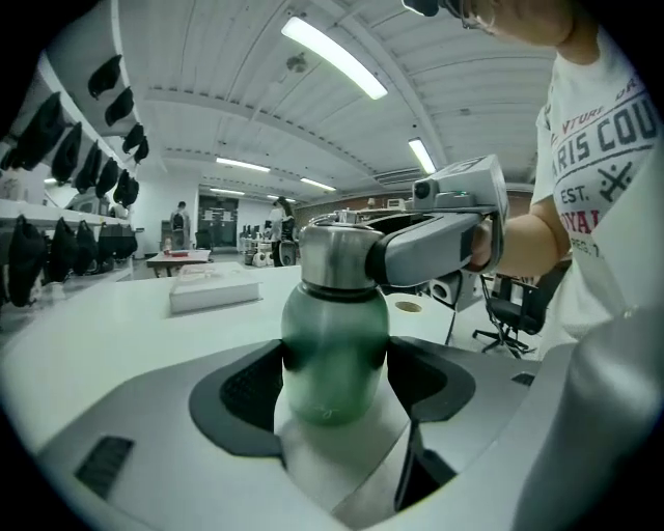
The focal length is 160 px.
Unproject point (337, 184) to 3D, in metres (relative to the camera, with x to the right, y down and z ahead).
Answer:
(0.138, -2.619, 4.822)

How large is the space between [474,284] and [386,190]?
5.144 meters

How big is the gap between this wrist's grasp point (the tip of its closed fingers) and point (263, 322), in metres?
0.167

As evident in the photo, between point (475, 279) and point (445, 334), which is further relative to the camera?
point (445, 334)

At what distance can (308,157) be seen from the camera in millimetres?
3304

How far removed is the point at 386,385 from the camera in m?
0.125

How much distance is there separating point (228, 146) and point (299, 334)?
14.098 ft

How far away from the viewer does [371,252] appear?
2.76 inches

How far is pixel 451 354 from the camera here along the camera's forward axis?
0.051 m

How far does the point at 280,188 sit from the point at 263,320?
6.040m

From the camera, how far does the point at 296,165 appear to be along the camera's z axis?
3.759 m

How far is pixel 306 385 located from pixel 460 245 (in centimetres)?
11.7

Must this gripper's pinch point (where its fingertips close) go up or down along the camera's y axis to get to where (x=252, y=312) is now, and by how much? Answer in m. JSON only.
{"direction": "down", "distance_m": 0.031}

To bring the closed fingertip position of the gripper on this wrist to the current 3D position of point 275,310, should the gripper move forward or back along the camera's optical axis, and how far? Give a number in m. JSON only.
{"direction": "forward", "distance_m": 0.154}

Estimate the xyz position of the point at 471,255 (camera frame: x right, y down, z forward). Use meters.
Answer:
(0.093, -0.005, 0.085)

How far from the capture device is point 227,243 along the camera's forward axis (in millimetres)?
4898

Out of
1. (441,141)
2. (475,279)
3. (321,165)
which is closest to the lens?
(475,279)

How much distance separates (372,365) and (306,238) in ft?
0.233

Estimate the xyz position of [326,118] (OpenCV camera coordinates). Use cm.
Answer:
(-11.7, -235.8, 200.3)

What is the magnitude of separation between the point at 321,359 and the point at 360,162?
4.299 meters

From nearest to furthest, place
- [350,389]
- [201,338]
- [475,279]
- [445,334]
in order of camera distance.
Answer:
[350,389] → [475,279] → [201,338] → [445,334]

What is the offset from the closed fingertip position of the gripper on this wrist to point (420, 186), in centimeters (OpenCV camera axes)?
(8.1, -13.3, 2.9)

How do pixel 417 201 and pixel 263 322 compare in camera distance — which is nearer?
pixel 417 201

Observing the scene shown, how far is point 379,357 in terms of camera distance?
0.072m

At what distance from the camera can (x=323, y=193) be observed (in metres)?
5.143

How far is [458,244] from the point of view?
0.251 feet

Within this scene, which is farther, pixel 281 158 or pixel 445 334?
pixel 281 158
